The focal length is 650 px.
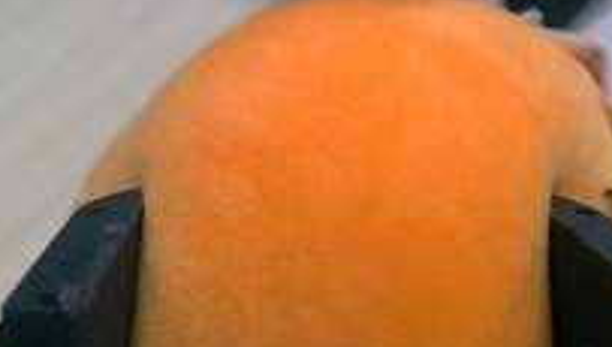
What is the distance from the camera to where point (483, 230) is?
0.276 feet

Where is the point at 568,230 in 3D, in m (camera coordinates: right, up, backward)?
(0.033, -0.007, -0.084)

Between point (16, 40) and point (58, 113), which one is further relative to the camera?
point (16, 40)

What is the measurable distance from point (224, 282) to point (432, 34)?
4.7cm

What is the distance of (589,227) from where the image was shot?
0.084m

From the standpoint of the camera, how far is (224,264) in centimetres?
8.3

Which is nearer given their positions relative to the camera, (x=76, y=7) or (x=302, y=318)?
(x=302, y=318)

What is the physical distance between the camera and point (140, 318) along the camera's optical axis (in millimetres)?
83

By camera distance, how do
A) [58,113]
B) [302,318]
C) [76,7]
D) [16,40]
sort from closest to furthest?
[302,318], [58,113], [16,40], [76,7]

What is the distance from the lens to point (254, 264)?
83 mm

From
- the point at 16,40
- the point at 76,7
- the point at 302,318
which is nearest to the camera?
the point at 302,318

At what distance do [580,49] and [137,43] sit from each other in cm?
23.3

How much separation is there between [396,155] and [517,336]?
2.7cm

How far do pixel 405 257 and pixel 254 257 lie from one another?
0.019 metres

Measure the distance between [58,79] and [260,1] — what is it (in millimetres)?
110

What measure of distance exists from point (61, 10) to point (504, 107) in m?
0.308

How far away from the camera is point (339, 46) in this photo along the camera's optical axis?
0.096 m

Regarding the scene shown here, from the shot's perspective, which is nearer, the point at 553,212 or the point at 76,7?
the point at 553,212

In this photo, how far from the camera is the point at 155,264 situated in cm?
8.5

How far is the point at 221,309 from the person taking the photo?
0.082 metres

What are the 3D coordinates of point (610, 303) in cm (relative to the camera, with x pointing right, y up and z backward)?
(3.4, -1.5, -7.4)

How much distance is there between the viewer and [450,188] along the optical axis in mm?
85

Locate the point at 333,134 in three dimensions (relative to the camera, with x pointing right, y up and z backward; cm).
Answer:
(0.3, 0.5, -8.7)
